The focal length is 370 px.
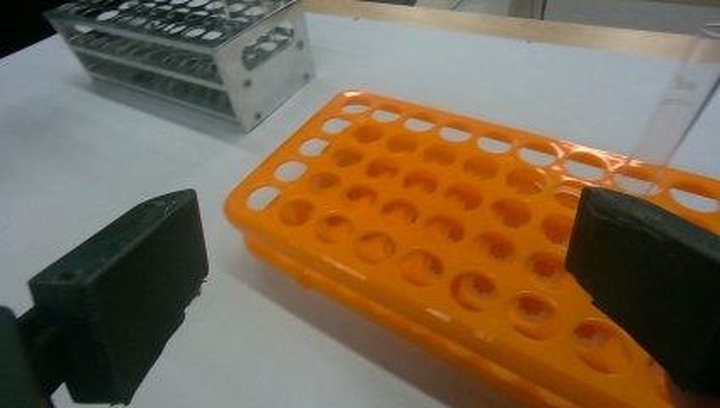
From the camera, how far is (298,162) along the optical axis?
0.230m

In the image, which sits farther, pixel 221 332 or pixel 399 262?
pixel 221 332

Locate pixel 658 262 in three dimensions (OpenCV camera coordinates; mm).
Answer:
(53, 10, 65)

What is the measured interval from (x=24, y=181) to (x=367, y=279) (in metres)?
0.319

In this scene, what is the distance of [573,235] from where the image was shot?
0.268 ft

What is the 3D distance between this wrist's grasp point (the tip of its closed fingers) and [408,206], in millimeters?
66

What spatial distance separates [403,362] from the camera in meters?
0.175

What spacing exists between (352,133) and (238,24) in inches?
5.84

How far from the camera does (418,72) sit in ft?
1.147

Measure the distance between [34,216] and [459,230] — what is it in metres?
0.304

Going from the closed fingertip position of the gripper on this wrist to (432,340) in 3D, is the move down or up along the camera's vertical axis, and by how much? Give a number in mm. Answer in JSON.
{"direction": "down", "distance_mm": 52}

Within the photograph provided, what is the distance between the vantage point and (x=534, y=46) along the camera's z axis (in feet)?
1.183

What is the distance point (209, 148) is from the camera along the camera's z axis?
30.4 cm

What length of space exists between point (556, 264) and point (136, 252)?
5.67 inches

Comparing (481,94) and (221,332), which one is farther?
(481,94)

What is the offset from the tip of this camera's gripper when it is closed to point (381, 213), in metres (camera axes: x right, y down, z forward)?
(0.001, -0.002, 0.062)

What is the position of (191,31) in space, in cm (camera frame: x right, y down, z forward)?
(-13.2, -13.5, 28.7)

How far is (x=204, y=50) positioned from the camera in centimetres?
26.5

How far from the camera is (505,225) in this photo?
0.542 ft

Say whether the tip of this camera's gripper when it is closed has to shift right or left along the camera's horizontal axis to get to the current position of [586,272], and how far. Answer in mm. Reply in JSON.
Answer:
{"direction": "right", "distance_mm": 40}

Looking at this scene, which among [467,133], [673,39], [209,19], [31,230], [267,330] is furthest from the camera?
[673,39]

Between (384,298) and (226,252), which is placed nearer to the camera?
(384,298)

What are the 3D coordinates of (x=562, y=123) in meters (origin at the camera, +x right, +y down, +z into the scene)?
(0.154, -0.061, 0.278)

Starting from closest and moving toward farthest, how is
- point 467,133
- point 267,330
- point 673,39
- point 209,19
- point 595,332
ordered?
point 595,332, point 267,330, point 467,133, point 209,19, point 673,39

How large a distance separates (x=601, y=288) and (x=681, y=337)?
0.051ft

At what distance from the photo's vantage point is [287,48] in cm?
31.9

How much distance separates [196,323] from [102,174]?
177 mm
